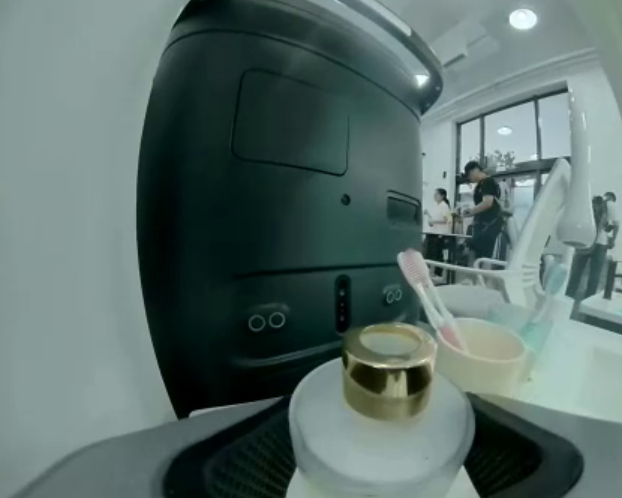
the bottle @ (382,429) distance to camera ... 6.6 cm
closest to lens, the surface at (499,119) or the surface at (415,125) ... the surface at (415,125)
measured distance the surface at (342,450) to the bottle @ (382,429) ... 1.8 cm
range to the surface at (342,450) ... 6.4 cm
